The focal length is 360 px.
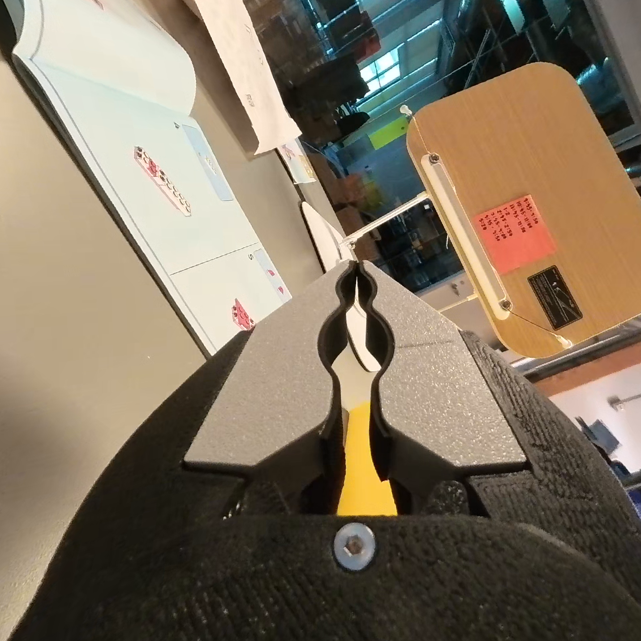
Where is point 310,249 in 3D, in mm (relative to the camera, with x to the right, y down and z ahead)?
(-8, -81, 399)

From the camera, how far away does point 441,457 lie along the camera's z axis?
0.065 m

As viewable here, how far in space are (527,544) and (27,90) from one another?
0.216 m

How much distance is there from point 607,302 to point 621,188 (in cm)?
14.4

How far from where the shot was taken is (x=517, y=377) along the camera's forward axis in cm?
7.8

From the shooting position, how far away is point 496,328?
1.315 ft

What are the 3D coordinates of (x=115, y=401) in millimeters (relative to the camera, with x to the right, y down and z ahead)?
(-67, 26, 133)

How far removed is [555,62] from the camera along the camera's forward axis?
10.875 feet

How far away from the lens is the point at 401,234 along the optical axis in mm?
4393

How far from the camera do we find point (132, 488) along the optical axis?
6.7cm

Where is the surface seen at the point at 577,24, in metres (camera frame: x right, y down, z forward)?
(2.168, -2.491, 2.629)

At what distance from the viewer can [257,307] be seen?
0.788 ft

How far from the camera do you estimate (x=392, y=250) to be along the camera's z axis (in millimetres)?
4397

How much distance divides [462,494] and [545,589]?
16mm

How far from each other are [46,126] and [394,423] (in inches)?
7.02

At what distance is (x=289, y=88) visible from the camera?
3884 millimetres

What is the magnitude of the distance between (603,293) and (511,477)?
45.4cm

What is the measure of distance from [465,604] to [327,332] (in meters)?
0.064
